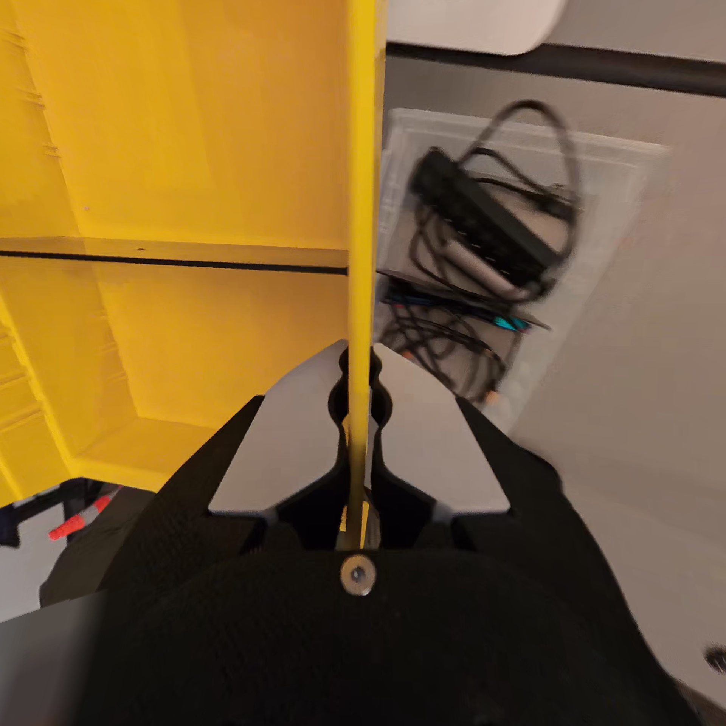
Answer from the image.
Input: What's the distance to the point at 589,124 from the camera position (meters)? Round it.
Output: 0.30
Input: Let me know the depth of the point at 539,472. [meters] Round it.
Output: 0.07
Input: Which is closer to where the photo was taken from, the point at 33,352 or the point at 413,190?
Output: point at 33,352
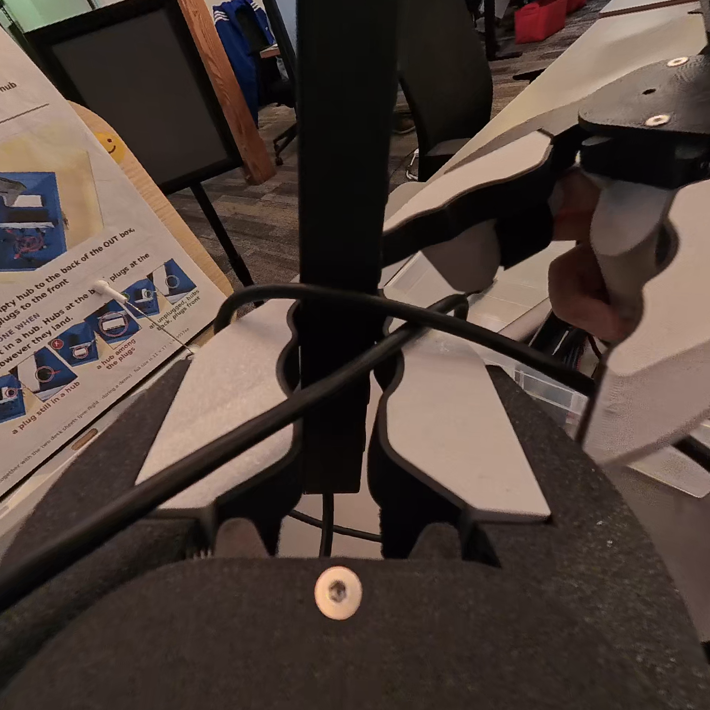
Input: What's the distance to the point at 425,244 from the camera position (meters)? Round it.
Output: 0.16
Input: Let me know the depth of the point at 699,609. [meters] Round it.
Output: 0.27
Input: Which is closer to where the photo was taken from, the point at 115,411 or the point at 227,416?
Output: point at 227,416
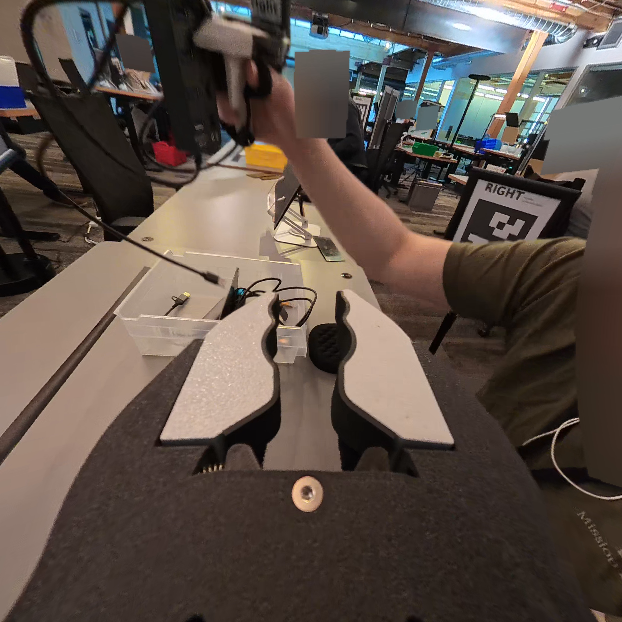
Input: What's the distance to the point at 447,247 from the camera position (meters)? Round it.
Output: 0.40
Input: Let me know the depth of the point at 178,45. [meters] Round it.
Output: 0.20
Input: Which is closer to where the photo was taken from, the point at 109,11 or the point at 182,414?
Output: point at 182,414
